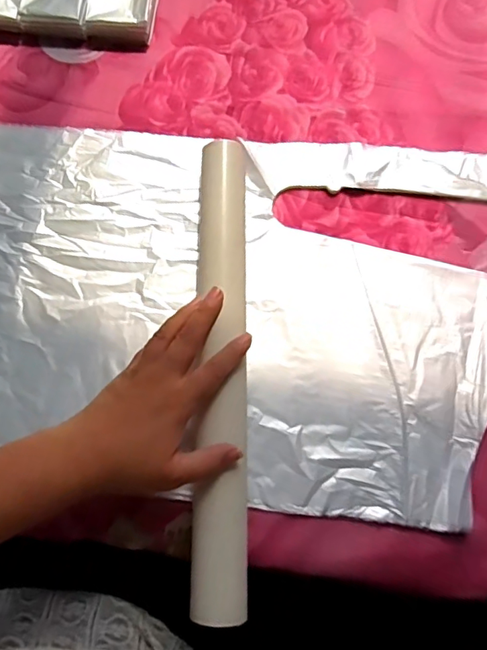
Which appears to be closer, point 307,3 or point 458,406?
point 458,406

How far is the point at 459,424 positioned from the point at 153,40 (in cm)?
44.3

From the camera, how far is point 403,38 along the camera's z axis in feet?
1.596

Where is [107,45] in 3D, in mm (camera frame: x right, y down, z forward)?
(-135, -278, 476)

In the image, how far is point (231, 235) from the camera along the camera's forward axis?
41.3 cm

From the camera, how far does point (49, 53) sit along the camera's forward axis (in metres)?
0.474

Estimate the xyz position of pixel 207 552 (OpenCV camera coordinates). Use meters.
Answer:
(-0.025, 0.150, 0.352)

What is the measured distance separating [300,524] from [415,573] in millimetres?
86

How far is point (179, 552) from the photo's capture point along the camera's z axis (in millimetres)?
393

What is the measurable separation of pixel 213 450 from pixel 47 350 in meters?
0.168

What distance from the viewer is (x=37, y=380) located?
408mm

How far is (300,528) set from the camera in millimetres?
394

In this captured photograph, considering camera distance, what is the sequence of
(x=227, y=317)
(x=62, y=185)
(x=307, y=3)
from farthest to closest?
(x=307, y=3), (x=62, y=185), (x=227, y=317)

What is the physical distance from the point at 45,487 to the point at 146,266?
0.642 feet

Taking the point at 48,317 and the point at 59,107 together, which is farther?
the point at 59,107

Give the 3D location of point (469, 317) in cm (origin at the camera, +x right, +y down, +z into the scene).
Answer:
(18.3, -0.8, 42.7)

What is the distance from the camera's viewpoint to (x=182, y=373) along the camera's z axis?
14.22 inches

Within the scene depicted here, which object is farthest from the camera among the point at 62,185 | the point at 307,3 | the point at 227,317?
the point at 307,3

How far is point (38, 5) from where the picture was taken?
45.7cm

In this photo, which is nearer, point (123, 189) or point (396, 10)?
point (123, 189)

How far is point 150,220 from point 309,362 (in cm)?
18.4

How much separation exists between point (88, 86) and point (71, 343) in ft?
0.826

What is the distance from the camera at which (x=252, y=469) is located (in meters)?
0.399
